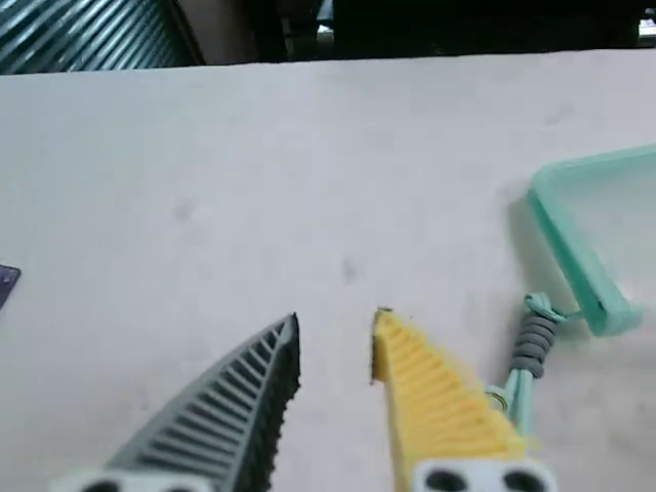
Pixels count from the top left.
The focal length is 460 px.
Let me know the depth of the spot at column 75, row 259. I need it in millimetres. 364 millimetres
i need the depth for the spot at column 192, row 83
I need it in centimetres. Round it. 50 centimetres
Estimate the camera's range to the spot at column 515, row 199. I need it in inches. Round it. 13 inches
